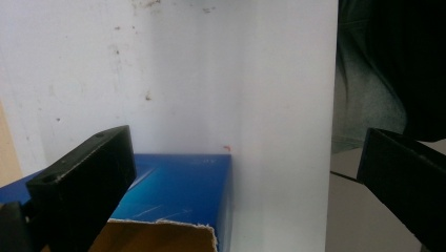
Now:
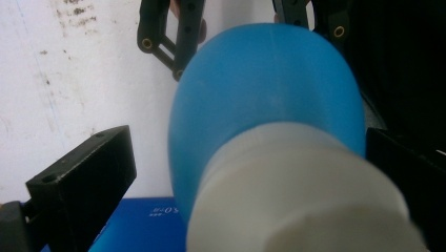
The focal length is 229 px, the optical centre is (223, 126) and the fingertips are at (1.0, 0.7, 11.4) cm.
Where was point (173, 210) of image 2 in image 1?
[209, 161]
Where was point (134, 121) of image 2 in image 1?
[182, 86]
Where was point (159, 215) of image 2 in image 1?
[198, 164]
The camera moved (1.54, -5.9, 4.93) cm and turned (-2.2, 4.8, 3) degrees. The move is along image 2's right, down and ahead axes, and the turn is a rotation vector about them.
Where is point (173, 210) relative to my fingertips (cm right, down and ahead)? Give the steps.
In image 1: (209, 161)
Lens distortion: small
Corrected for the turn = (209, 161) rotated by (2.2, -4.8, -3) degrees = (191, 153)
Shift in y = 153 − 210 = -57 px
Pixels from centre = 153 − 126 = 27 px
Depth = (focal length × move down − pixels from centre × move ahead) / shift = (229 × (-5.9) − 27 × 4.93) / (-57) = (-1351.1 − 133.11) / (-57) = -1484.21 / (-57) = 26.0 cm
Right of the camera = (x − centre x) × depth / focal length = (173 − 223) × 26.0 / 229 = -5.7 cm
Down from the camera = (y − centre y) × depth / focal length = (210 − 126) × 26.0 / 229 = 9.5 cm
Offset = (right, down, depth) − fingertips = (-5.7, 9.5, 26.0) − (1.0, 0.7, 11.4) = (-6.7, 8.8, 14.6) cm
Between the fingers? no
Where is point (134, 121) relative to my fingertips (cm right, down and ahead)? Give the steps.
In image 1: (182, 86)
Lens distortion: small
Corrected for the turn = (182, 86) rotated by (2.2, -4.8, -3) degrees = (159, 79)
Shift in y = 79 − 121 = -42 px
Pixels from centre = 79 − 126 = -47 px
Depth = (focal length × move down − pixels from centre × move ahead) / shift = (229 × (-5.9) − (-47) × 4.93) / (-42) = (-1351.1 − (-231.71)) / (-42) = -1119.39 / (-42) = 26.7 cm
Right of the camera = (x − centre x) × depth / focal length = (134 − 223) × 26.7 / 229 = -10.4 cm
Down from the camera = (y − centre y) × depth / focal length = (121 − 126) × 26.7 / 229 = -0.6 cm
Offset = (right, down, depth) − fingertips = (-10.4, -0.6, 26.7) − (1.0, 0.7, 11.4) = (-11.4, -1.3, 15.3) cm
Between the fingers? no
